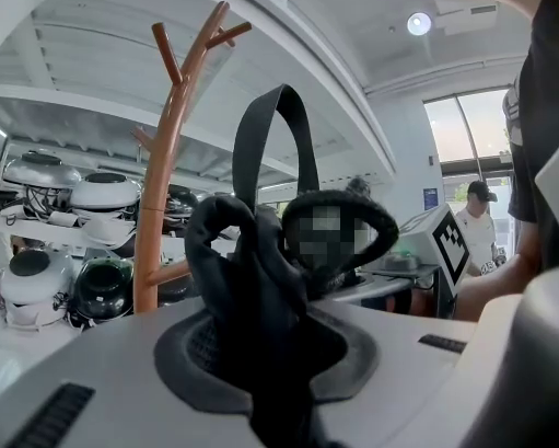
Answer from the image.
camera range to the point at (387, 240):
7.2 cm.
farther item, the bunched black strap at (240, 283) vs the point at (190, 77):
The point at (190, 77).
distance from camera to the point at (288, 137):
236.7 cm.
